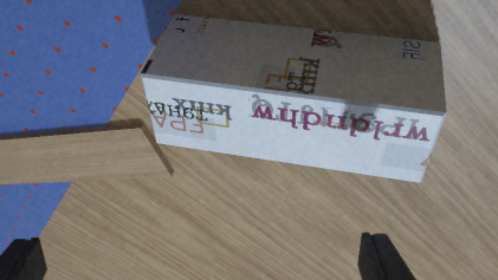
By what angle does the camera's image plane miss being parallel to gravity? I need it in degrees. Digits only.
41

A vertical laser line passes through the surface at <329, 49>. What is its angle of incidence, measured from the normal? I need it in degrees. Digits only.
90

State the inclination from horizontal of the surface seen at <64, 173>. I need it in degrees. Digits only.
0

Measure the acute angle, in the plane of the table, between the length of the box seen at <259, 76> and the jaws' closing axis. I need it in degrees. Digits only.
1

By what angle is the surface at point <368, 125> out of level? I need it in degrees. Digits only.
0

